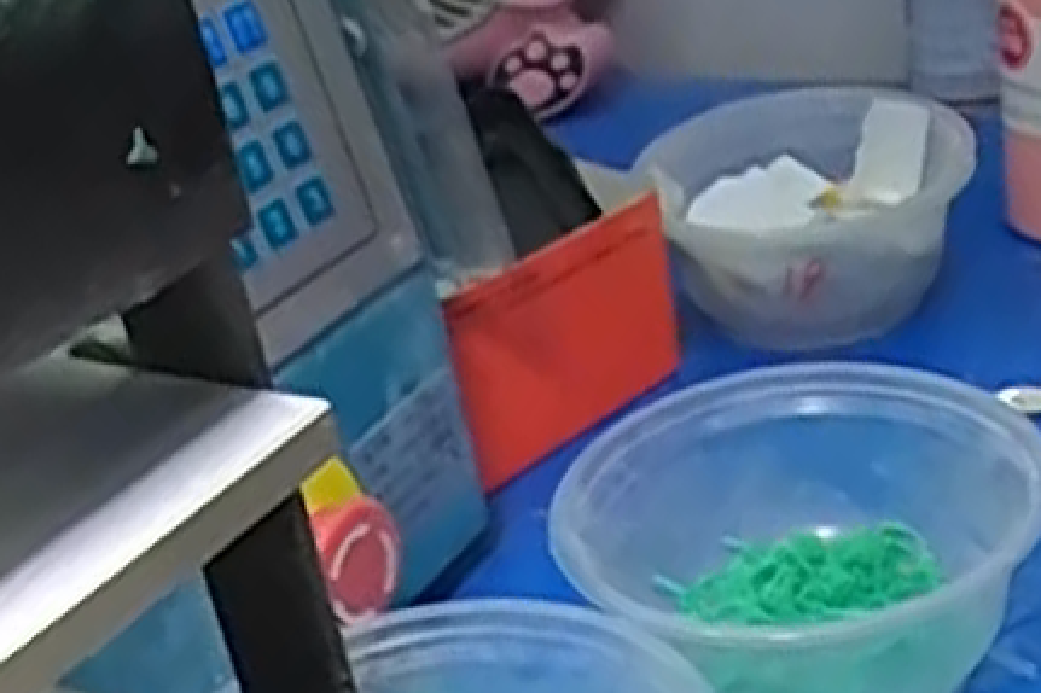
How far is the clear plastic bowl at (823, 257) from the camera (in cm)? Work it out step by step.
Edge pixels: (633, 165), (977, 165)
Real size ≈ 14.2 cm
Apparent size = 977 - 633 = 344 px
Focal length ≈ 1590 px
Depth = focal length * real size / apparent size = 1590 * 14.2 / 344 = 65.6 cm
